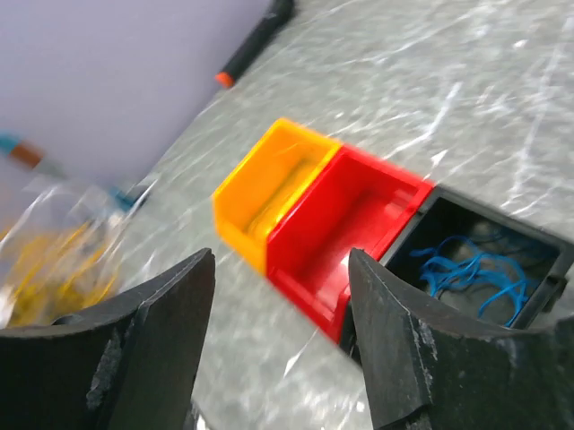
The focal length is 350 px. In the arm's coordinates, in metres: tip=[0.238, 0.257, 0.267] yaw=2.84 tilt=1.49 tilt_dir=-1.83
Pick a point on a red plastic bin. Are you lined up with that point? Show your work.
Red plastic bin: pixel (363, 199)
Going straight down, the gripper lands at: (413, 366)
Gap right in the picture: about -0.024 m
Gap up in the picture: about 0.201 m
Picture right, in the arm's axes = (cos(yaw), sin(yaw)) = (cos(2.84), sin(2.84)) = (-0.955, 0.297)
Picture up, in the arm's axes = (-sin(yaw), cos(yaw)) = (-0.297, -0.955)
Move = gap right * picture right + gap up * picture up = -0.024 * (-0.955, 0.297) + 0.201 * (-0.297, -0.955) = (-0.037, -0.199) m
Target = tip + move = (0.238, 0.257) + (-0.037, -0.199) = (0.201, 0.058) m
Distance to move = sqrt((-0.037)^2 + (-0.199)^2) = 0.202 m
Lined up (within 0.02 m)? 0.202 >= 0.02, so no
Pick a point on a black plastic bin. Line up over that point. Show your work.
Black plastic bin: pixel (447, 214)
Going straight down, the gripper lands at: (413, 366)
Gap right in the picture: about 0.066 m
Gap up in the picture: about 0.124 m
Picture right, in the arm's axes = (cos(yaw), sin(yaw)) = (cos(2.84), sin(2.84)) = (-0.955, 0.297)
Picture up, in the arm's axes = (-sin(yaw), cos(yaw)) = (-0.297, -0.955)
Move = gap right * picture right + gap up * picture up = 0.066 * (-0.955, 0.297) + 0.124 * (-0.297, -0.955) = (-0.100, -0.099) m
Target = tip + move = (0.238, 0.257) + (-0.100, -0.099) = (0.138, 0.158) m
Distance to move = sqrt((-0.100)^2 + (-0.099)^2) = 0.141 m
Lined up before the move (within 0.02 m)? 0.141 >= 0.02, so no
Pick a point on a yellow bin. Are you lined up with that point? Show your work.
Yellow bin: pixel (265, 184)
Going straight down, the gripper lands at: (413, 366)
Gap right in the picture: about -0.154 m
Gap up in the picture: about 0.253 m
Picture right, in the arm's axes = (cos(yaw), sin(yaw)) = (cos(2.84), sin(2.84)) = (-0.955, 0.297)
Picture up, in the arm's axes = (-sin(yaw), cos(yaw)) = (-0.297, -0.955)
Move = gap right * picture right + gap up * picture up = -0.154 * (-0.955, 0.297) + 0.253 * (-0.297, -0.955) = (0.072, -0.287) m
Target = tip + move = (0.238, 0.257) + (0.072, -0.287) = (0.310, -0.030) m
Distance to move = sqrt(0.072^2 + (-0.287)^2) = 0.296 m
Lined up (within 0.02 m)? 0.296 >= 0.02, so no
